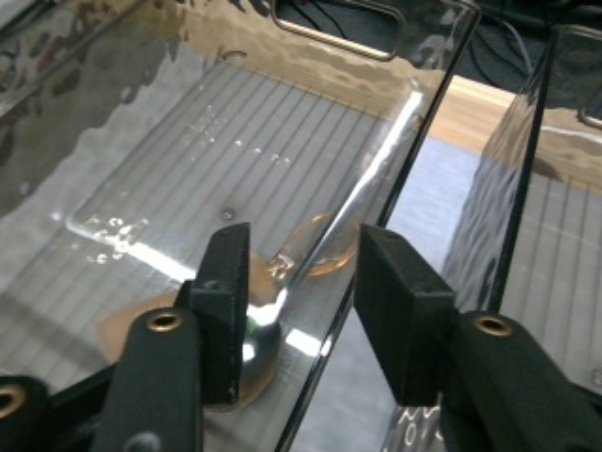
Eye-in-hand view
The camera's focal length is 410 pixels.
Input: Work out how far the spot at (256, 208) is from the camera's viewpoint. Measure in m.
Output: approx. 0.224 meters
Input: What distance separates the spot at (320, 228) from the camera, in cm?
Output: approx. 22.1 centimeters
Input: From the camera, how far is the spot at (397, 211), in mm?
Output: approx. 231 millimeters
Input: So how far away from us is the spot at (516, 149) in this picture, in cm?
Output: approx. 17.6 centimeters
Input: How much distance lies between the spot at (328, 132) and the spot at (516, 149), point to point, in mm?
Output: approx. 113 millimeters
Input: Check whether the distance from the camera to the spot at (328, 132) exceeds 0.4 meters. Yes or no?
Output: no
